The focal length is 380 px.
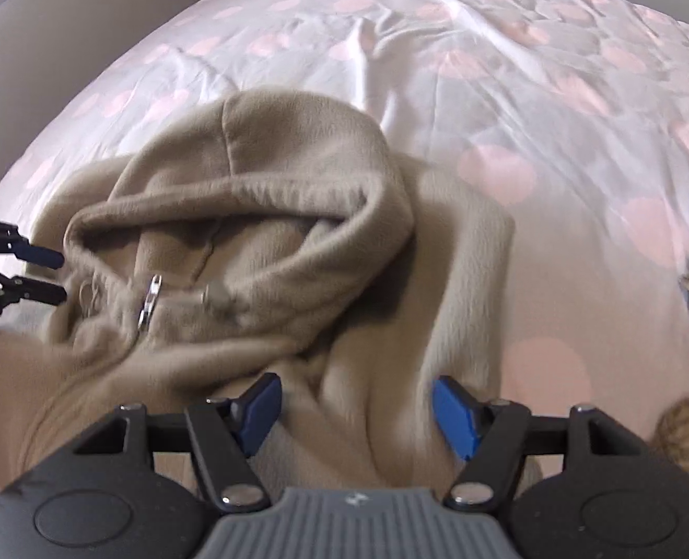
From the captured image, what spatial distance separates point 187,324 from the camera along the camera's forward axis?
0.202 metres

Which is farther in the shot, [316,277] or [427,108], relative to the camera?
[427,108]

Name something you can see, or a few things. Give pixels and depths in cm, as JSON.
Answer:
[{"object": "bed", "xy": [521, 68], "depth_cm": 38.1}]

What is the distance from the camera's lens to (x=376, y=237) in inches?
7.71

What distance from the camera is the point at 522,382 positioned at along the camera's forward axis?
0.725 ft

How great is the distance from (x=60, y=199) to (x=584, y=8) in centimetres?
86.8

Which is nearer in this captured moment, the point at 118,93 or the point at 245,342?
the point at 245,342

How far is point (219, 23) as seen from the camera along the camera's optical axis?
24.62 inches

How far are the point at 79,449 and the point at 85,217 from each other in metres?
0.287

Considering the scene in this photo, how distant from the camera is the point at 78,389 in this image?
173mm

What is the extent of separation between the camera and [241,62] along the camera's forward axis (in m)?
0.486

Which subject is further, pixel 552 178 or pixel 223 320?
pixel 552 178

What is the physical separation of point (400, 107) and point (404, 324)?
10.00 inches

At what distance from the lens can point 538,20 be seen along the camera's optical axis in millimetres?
458

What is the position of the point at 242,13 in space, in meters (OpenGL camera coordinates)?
(-0.212, 0.538, -0.630)

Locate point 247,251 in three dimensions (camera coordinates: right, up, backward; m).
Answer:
(-0.068, 0.019, -0.265)

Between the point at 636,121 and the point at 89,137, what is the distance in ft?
2.482

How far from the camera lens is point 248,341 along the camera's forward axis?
19.6cm
